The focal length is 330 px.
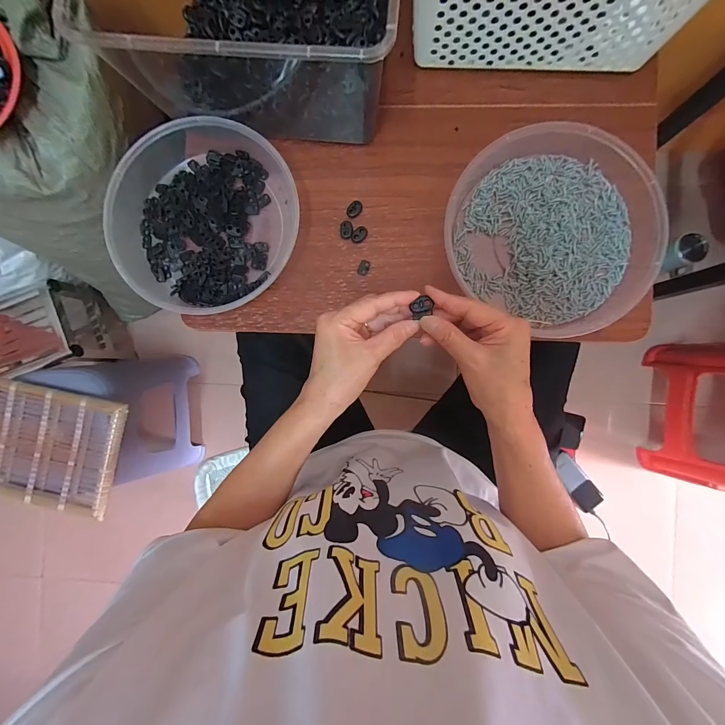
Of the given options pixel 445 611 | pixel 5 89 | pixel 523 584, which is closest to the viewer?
pixel 445 611

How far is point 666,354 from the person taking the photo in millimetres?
864

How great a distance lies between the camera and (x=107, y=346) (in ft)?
2.98

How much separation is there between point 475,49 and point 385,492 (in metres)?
0.49

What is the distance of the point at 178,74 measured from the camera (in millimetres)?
392

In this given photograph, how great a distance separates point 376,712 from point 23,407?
88.4 centimetres

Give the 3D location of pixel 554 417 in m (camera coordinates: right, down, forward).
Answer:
(0.295, 0.085, 0.507)

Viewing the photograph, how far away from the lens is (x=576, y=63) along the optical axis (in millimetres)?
388

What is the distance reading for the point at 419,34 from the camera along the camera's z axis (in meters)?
0.37

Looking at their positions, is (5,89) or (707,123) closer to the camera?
(5,89)

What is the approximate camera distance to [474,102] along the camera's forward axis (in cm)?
40.7

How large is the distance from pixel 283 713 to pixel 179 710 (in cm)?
5.1

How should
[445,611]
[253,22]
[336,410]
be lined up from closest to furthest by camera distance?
[445,611]
[336,410]
[253,22]

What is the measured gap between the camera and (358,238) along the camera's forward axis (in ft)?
1.34

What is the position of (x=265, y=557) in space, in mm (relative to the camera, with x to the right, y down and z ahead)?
(-71, 142, 240)

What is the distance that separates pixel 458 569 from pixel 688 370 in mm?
906

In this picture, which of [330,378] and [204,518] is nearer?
[330,378]

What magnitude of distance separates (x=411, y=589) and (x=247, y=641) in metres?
0.10

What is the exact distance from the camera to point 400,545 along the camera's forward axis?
243 millimetres

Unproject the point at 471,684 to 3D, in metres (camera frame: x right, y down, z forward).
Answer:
(0.051, 0.152, 0.156)

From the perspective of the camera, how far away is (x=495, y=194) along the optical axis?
401 millimetres

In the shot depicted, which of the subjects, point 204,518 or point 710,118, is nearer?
point 204,518

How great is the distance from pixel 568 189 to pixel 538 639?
0.44m
